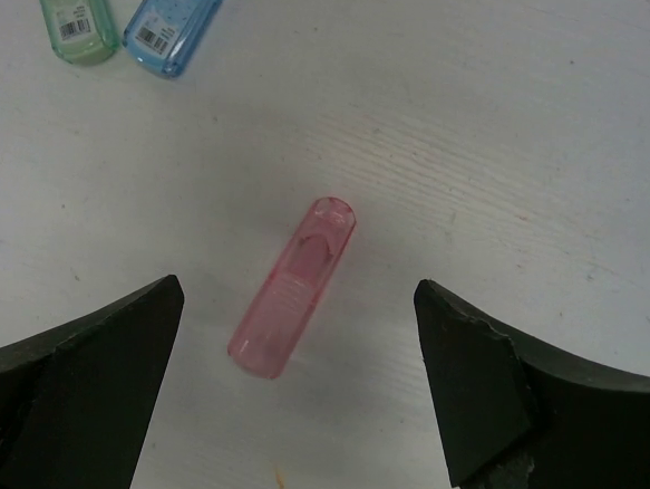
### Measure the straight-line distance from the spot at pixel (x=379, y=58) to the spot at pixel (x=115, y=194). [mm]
134 millimeters

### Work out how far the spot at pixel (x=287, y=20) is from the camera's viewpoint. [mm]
188 millimeters

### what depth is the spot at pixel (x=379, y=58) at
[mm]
188 millimeters

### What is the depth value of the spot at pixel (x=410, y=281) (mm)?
197 millimeters

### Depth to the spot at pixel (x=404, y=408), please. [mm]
204 millimeters

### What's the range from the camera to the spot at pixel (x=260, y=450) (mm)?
209 millimeters

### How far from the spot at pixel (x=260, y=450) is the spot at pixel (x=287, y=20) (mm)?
198 millimeters

